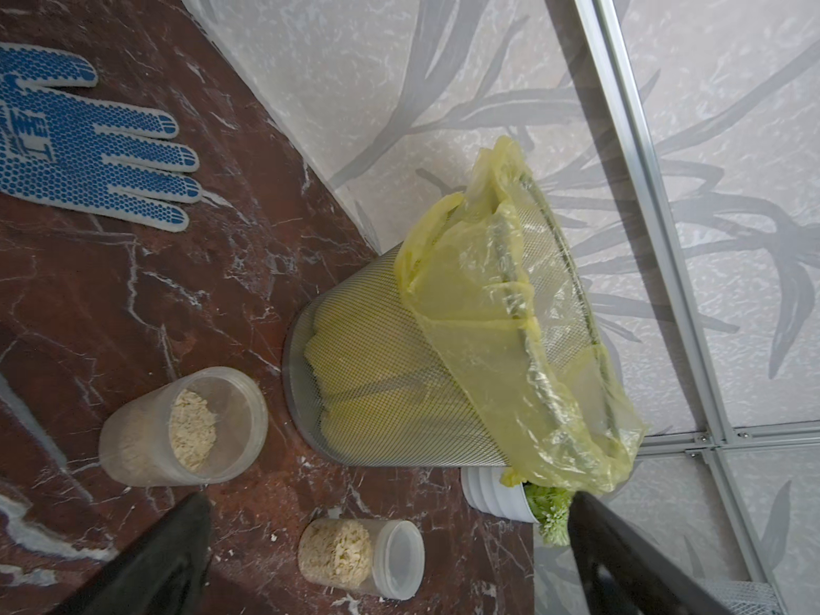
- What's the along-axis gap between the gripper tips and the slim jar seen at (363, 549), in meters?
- about 0.129m
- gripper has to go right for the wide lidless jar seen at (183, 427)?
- no
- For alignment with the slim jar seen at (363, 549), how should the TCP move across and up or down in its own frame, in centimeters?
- left by 2.6cm, down by 23.1cm
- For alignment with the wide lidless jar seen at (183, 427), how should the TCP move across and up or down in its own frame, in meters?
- left by 0.149m, down by 0.095m
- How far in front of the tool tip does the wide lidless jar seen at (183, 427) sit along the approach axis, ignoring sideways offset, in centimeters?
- about 12.8cm
